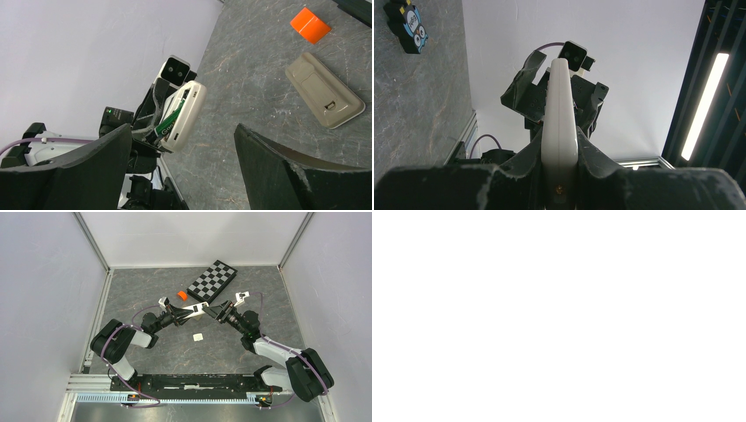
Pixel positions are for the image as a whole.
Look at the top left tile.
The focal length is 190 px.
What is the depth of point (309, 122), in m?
0.277
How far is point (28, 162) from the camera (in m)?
0.339
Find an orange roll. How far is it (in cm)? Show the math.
Position in the image: (310, 24)
Endpoints: (297, 15), (322, 37)
Apparent size = √((322 - 297)² + (37 - 15)²) = 33 px
True size ≈ 5.5 cm
Distance from the camera = focal length × true size / apparent size = 190 × 5.5 / 33 = 31.7 cm
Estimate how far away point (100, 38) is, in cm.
70.5
